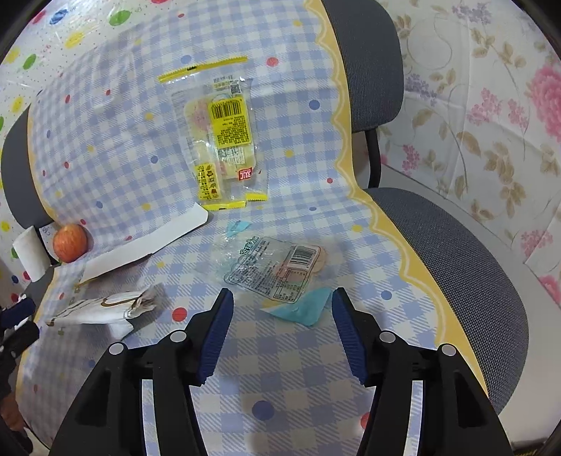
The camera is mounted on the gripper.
farther from viewpoint the point at column 434, row 288 vs the point at column 241, row 252 = point at column 241, row 252
estimated depth of the point at column 338, row 153 (inches) = 12.4
nearer item, the point at column 172, row 323 vs the point at column 238, row 221 = point at column 172, row 323
the point at column 206, row 201 depth estimate (inches) = 12.3
the point at column 350, row 231 distance from lens (inches) = 9.5
estimated 3D distance, the point at column 172, row 323 to the point at column 338, row 153 (inches) = 12.1
